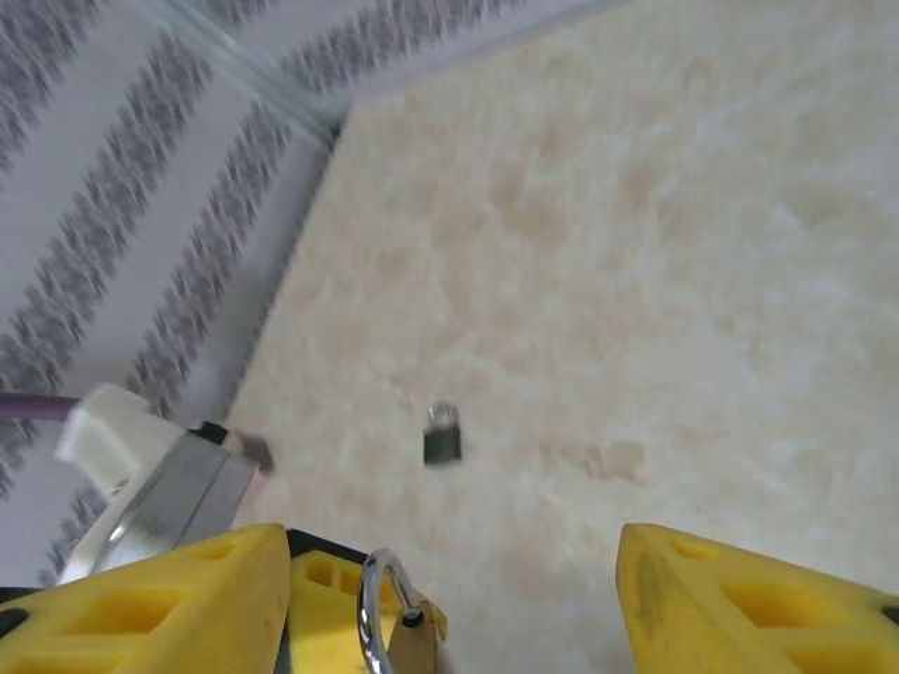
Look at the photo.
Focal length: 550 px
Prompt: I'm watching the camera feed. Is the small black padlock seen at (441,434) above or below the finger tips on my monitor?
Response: above

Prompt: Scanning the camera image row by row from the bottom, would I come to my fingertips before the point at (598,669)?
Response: no

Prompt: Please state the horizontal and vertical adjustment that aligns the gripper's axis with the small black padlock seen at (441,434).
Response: left 0.6 centimeters, down 18.5 centimeters

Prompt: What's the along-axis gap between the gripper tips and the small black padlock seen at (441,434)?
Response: 29.6 centimeters

